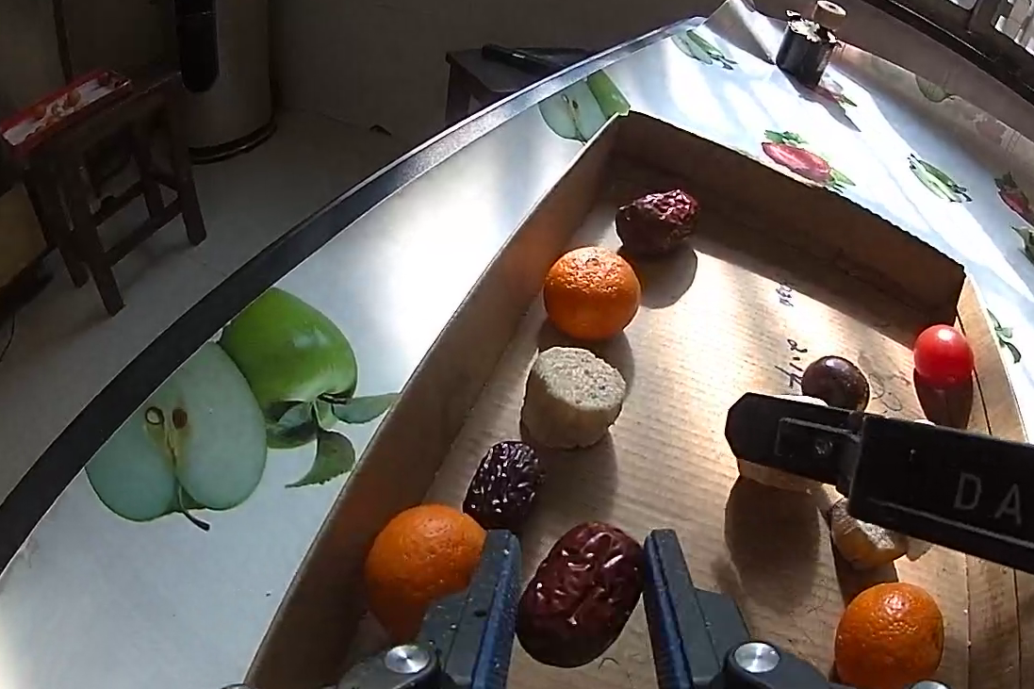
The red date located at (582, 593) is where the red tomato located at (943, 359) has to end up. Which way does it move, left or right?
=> left
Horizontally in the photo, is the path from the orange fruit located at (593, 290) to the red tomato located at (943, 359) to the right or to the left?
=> right
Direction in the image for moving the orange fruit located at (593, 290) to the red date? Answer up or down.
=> down
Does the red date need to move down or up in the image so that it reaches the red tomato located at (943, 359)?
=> up
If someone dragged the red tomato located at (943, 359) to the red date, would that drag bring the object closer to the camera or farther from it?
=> closer
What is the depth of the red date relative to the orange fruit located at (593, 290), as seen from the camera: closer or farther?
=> closer
